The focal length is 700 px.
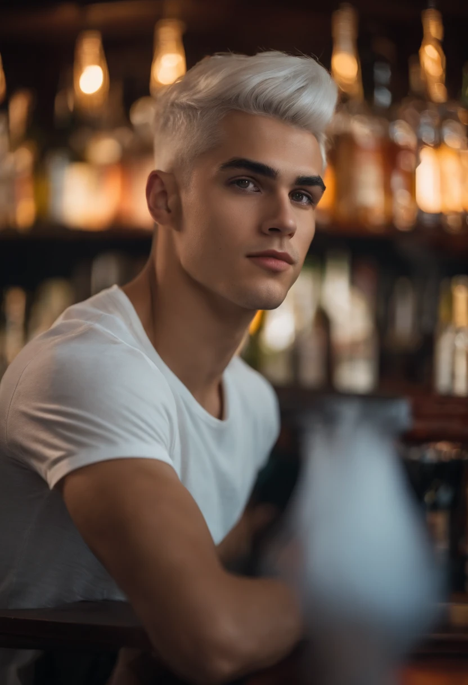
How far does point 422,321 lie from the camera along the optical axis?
1918 millimetres

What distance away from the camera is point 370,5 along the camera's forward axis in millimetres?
1724

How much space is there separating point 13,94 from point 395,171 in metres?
1.15

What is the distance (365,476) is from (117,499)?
30.1 inches

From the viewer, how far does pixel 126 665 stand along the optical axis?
0.60 m

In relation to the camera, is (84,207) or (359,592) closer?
(359,592)

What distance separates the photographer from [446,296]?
6.12 ft

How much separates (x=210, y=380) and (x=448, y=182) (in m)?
1.03

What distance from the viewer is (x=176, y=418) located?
83 centimetres

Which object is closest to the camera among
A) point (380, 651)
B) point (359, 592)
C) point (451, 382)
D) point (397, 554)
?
point (380, 651)

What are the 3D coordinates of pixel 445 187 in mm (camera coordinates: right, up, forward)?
(528, 386, 1757)

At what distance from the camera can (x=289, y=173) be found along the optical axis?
2.83 ft

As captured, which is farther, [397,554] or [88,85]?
[88,85]

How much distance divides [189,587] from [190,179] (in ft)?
1.71

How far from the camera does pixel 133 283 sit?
3.22 ft

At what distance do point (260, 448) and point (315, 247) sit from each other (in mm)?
904

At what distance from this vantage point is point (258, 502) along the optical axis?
1394 millimetres

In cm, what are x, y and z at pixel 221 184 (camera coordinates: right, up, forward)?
(-1, 19, 87)

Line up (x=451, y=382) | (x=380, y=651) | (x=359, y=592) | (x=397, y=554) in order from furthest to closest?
1. (x=451, y=382)
2. (x=397, y=554)
3. (x=359, y=592)
4. (x=380, y=651)

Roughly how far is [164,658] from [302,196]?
1.91 ft

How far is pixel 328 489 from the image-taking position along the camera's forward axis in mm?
1290

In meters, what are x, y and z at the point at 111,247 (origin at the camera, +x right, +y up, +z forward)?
(-0.37, 0.29, 2.10)
